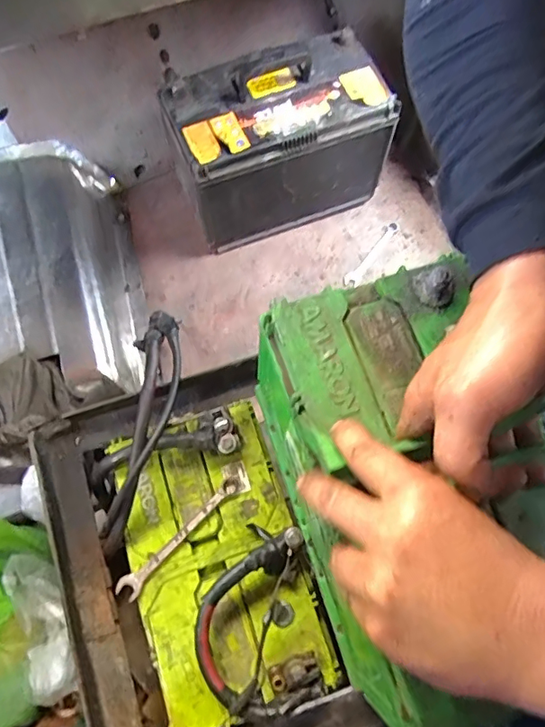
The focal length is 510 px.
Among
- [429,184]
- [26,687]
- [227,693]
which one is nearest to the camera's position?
[227,693]

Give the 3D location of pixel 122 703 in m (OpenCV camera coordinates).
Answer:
(-0.141, 0.321, 0.486)

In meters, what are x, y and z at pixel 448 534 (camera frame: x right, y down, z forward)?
(0.082, 0.080, 0.239)

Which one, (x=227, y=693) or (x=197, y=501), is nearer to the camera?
(x=227, y=693)

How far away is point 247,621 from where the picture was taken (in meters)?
0.503

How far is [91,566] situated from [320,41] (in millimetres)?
736

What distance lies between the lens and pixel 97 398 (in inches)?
28.87

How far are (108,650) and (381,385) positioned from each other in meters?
0.378

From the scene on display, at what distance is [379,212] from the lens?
2.863ft

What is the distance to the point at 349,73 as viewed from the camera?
70.9 centimetres

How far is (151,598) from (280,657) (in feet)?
0.447

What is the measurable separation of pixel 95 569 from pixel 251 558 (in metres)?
0.169

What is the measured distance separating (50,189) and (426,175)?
63.5cm

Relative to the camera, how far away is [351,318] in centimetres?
37.9

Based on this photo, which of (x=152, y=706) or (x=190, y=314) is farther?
(x=190, y=314)

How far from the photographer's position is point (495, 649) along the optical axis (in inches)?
8.83

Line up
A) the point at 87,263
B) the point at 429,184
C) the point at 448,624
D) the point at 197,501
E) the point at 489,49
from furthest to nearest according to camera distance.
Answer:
the point at 429,184 → the point at 87,263 → the point at 197,501 → the point at 489,49 → the point at 448,624

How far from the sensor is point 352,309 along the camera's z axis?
0.382 m

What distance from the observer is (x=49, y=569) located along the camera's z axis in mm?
638

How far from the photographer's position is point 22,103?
0.728m

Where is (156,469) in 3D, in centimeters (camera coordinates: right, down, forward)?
(-12.3, 11.3, 54.8)

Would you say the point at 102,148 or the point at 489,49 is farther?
the point at 102,148

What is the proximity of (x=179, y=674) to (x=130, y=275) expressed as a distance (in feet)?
1.866
